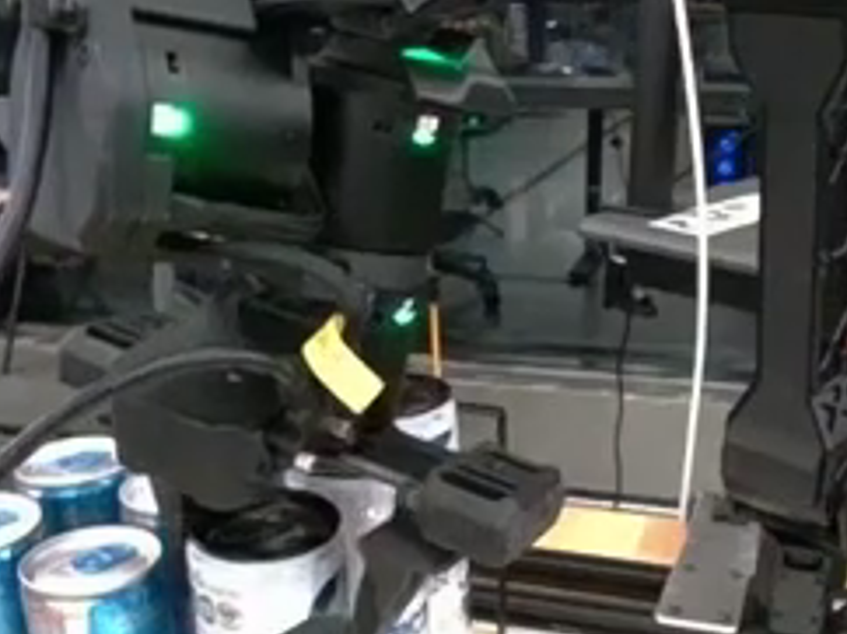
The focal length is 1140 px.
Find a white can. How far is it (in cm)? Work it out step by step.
Location: (264, 551)
Edges: (190, 591), (339, 574)
Span in pixels = √((339 - 190)² + (591 - 574)²) = 150 px
Actual span ≈ 5.6 cm
Distance from the camera = focal length · actual span / span in pixels = 1140 · 5.6 / 150 = 42.6 cm
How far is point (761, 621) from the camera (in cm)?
69.8
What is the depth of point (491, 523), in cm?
35.4
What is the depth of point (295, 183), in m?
0.336
